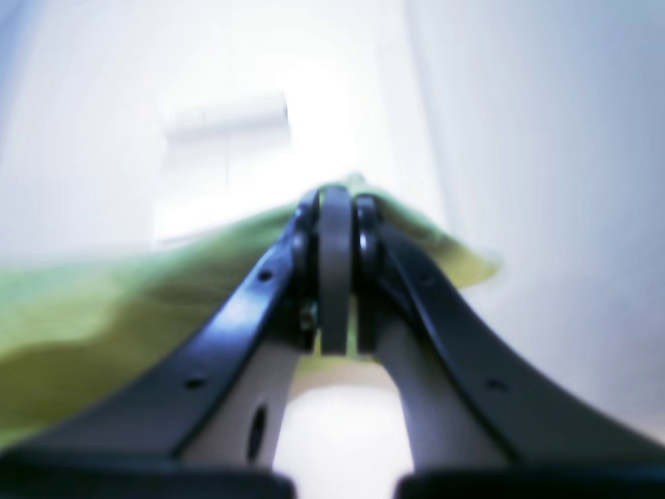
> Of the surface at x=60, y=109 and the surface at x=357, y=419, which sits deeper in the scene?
the surface at x=60, y=109
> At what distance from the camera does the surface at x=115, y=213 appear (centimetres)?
62.2cm
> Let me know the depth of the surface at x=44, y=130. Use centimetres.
71.6cm
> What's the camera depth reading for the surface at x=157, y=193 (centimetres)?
62.4cm
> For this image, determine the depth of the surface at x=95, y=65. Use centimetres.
76.5cm
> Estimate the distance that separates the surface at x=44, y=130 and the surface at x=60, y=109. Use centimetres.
5.1cm
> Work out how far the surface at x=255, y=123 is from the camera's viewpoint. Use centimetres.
64.7cm
